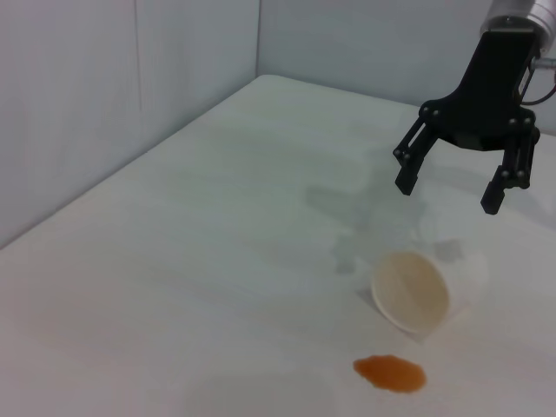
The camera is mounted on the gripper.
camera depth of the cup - 450 millimetres
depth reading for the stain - 399 millimetres
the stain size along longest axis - 54 millimetres
